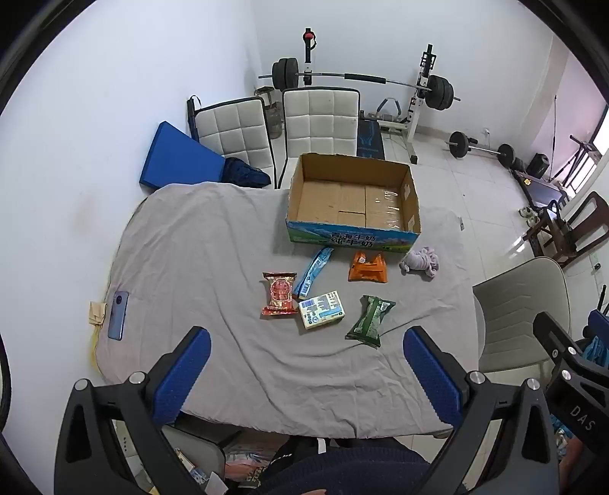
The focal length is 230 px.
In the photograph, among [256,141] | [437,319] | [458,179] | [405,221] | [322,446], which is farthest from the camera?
[458,179]

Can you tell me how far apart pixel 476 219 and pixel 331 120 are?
4.617 ft

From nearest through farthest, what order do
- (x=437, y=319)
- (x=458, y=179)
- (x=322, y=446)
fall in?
(x=322, y=446) → (x=437, y=319) → (x=458, y=179)

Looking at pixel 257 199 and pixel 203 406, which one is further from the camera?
pixel 257 199

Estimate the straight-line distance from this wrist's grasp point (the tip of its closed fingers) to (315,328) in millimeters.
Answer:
430

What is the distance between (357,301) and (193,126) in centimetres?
110.0

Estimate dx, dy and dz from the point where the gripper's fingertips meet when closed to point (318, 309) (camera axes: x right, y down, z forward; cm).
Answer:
(2.4, 8.5, 40.3)

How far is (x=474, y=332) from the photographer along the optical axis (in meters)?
0.503

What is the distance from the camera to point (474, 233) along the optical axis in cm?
140.4

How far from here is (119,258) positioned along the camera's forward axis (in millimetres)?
601

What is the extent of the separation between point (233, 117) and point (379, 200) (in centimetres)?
76.5

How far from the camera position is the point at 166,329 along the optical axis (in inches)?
21.20

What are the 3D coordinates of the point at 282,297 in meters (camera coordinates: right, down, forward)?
(-0.063, 0.098, 0.561)

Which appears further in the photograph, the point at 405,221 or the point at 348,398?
the point at 405,221

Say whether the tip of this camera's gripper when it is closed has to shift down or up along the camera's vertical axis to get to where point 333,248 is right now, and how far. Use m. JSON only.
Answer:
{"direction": "up", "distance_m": 0.058}

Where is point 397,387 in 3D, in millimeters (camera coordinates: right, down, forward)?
(213, 309, 464)

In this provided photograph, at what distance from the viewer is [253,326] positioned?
0.547 m

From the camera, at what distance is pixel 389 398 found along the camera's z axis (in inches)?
17.89

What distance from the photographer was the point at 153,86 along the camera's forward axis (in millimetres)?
610

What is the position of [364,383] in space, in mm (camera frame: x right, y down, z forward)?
(131, 293, 477)

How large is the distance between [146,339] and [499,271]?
1.988m

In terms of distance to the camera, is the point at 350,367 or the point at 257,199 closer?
the point at 350,367

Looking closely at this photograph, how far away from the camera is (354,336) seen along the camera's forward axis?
0.521m

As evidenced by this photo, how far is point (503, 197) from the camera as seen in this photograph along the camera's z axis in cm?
155.0

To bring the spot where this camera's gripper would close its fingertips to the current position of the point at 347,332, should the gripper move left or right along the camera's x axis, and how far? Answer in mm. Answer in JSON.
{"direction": "right", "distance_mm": 94}

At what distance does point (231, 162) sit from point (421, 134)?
71.81 inches

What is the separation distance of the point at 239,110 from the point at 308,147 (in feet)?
1.218
